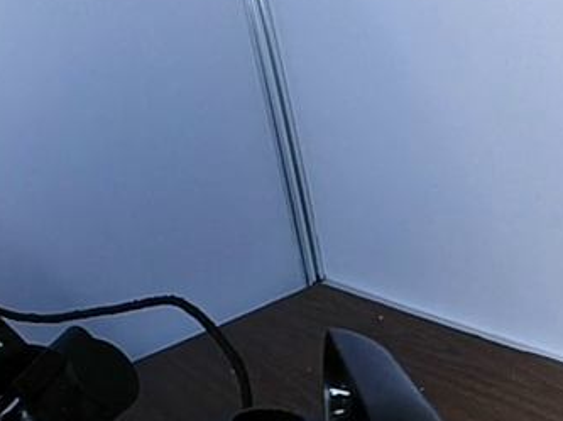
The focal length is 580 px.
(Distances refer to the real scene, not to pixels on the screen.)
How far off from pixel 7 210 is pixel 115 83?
0.824 feet

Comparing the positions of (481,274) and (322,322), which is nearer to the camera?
(481,274)

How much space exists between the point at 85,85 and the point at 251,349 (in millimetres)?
461

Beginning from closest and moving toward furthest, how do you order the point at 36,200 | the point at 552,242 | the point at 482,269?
the point at 552,242 < the point at 482,269 < the point at 36,200

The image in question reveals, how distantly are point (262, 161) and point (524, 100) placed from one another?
19.87 inches

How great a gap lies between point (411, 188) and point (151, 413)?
1.503ft

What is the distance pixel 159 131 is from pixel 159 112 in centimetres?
3.0

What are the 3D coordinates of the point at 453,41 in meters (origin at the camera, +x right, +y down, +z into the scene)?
(0.207, -0.203, 0.648)

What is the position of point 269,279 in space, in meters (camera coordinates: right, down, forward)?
(-0.021, 0.124, 1.019)

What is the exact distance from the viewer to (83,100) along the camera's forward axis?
2.672 feet

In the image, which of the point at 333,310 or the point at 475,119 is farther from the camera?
the point at 333,310

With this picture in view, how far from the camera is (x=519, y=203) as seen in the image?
0.632 meters

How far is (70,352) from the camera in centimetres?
36.0

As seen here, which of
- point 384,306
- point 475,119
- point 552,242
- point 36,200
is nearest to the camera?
point 552,242

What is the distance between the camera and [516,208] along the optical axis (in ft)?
2.093

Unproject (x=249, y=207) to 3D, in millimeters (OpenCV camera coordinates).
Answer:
(-55, -6, 986)

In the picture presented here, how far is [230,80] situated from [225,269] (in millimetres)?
320

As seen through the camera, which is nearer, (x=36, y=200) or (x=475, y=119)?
(x=475, y=119)

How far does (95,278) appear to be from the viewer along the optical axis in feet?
2.785

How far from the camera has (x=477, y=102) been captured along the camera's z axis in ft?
2.114

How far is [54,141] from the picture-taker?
79.8 cm

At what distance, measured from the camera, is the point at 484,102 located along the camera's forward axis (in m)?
0.637

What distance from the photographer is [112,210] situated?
2.803ft
